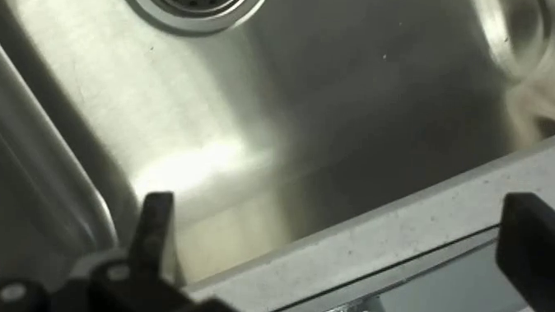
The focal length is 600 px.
> how far away is point column 450, row 171 from the camera in this shot
No need to be exact.
Approx. 15 inches.
> Straight-line distance, point column 30, row 245 to point column 268, row 57? No need to be exact.
Approx. 9 inches.
> whats closer to the camera point column 453, row 225 or point column 198, row 58
Point column 453, row 225.
> Checking: how far is point column 268, row 57 from my camera right now? No need to be exact.
Approx. 19 inches.
> Now find how far point column 450, row 171 is from point column 506, row 10. No need to be exact.
Approx. 6 inches.
> Estimate the distance from the camera to point column 30, row 245. No need to be exact.
Approx. 17 inches.
> Estimate the distance from the camera to point column 75, row 250. No need to be exact.
Approx. 19 inches.
